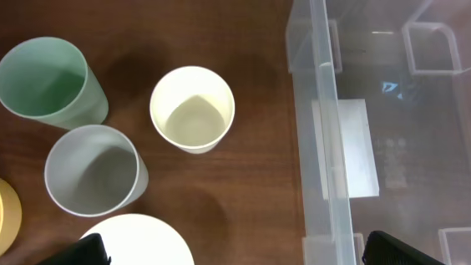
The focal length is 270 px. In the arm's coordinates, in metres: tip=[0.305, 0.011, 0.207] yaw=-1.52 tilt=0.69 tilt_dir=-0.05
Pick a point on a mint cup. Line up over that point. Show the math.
Mint cup: pixel (48, 87)
Where the gripper would land: (221, 224)
Error right in the picture ~ -0.190 m
Error up in the picture ~ 0.141 m
Picture right, in the arm's axes = (cos(yaw), sin(yaw)) = (cos(-1.52), sin(-1.52)) = (0.051, -0.999)
Picture up, in the arm's axes = (-sin(yaw), cos(yaw)) = (0.999, 0.051)
Move = error right * picture right + error up * picture up = -0.190 * (0.051, -0.999) + 0.141 * (0.999, 0.051) = (0.131, 0.197) m
New position = tip + move = (0.305, 0.011) + (0.131, 0.197) = (0.436, 0.208) m
Distance to move = sqrt(0.131**2 + 0.197**2) = 0.237 m
Lined up already (within 0.02 m)? 0.237 >= 0.02, so no
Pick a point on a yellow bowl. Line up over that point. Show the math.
Yellow bowl: pixel (2, 212)
Where the gripper would land: (221, 224)
Error right in the picture ~ -0.201 m
Error up in the picture ~ 0.010 m
Picture right, in the arm's axes = (cos(yaw), sin(yaw)) = (cos(-1.52), sin(-1.52)) = (0.051, -0.999)
Picture up, in the arm's axes = (-sin(yaw), cos(yaw)) = (0.999, 0.051)
Move = error right * picture right + error up * picture up = -0.201 * (0.051, -0.999) + 0.010 * (0.999, 0.051) = (0.000, 0.201) m
New position = tip + move = (0.305, 0.011) + (0.000, 0.201) = (0.305, 0.212) m
Distance to move = sqrt(0.000**2 + 0.201**2) = 0.201 m
Lined up already (within 0.02 m)? 0.201 >= 0.02, so no
